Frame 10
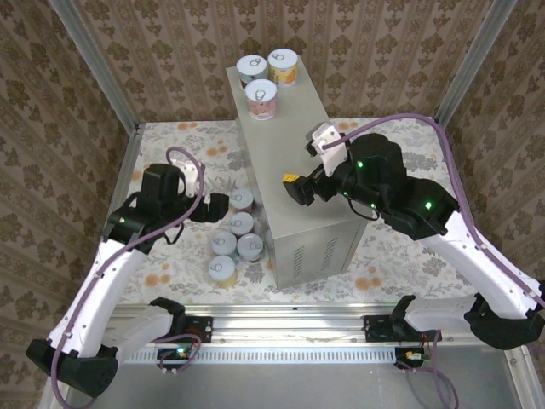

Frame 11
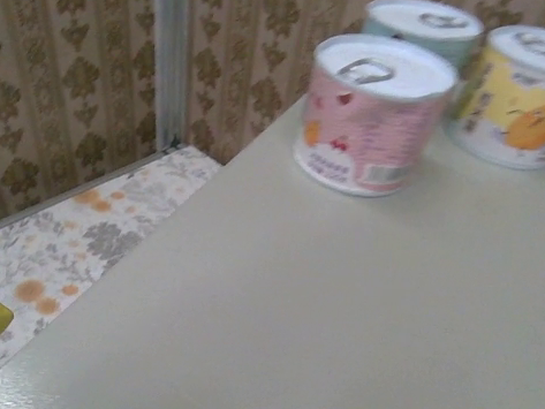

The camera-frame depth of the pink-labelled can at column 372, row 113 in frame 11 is 23.2 centimetres.
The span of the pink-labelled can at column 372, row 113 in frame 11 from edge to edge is 7.1 centimetres.
